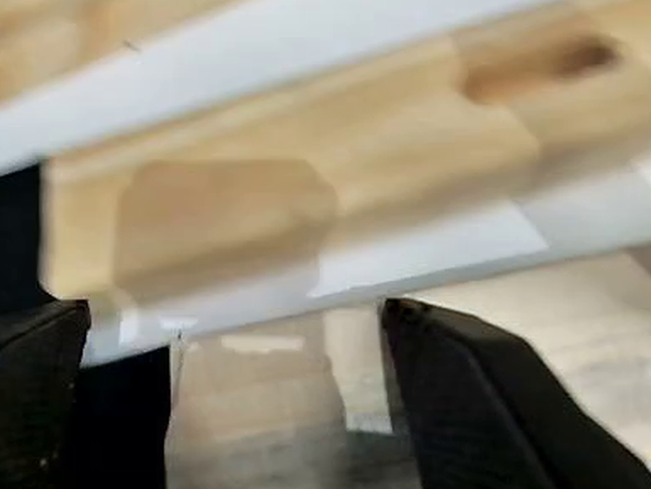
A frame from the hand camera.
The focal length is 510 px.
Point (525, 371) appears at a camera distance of 7.1 centimetres.
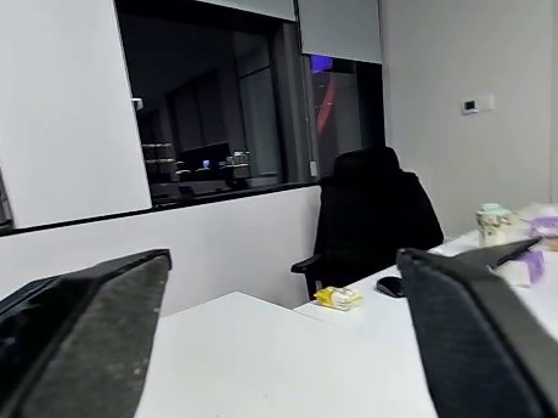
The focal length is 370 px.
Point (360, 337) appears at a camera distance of 69.3 centimetres.
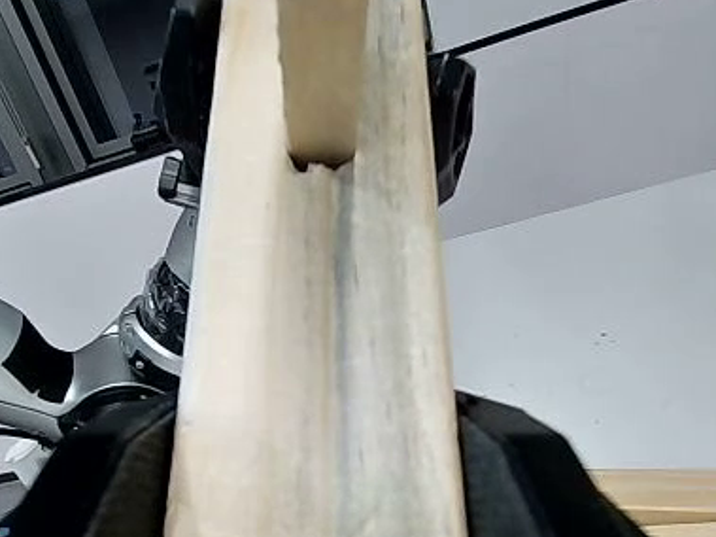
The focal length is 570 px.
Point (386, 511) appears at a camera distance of 7.3 centimetres.
